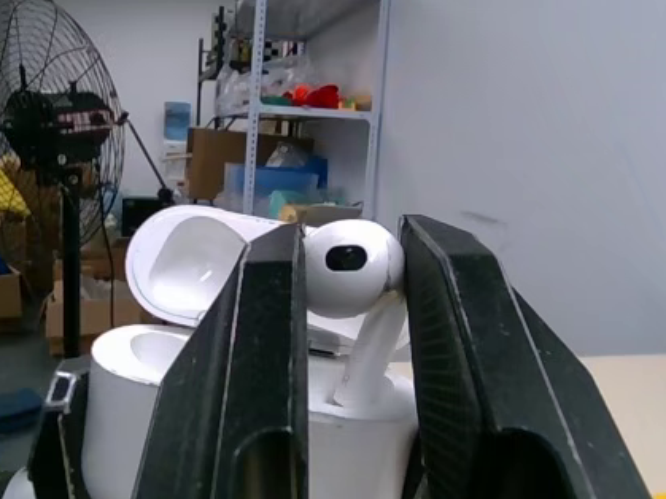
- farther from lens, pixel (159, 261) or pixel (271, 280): Pixel (159, 261)
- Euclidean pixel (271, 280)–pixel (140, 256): 6.4 cm
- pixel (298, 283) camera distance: 7.8 cm
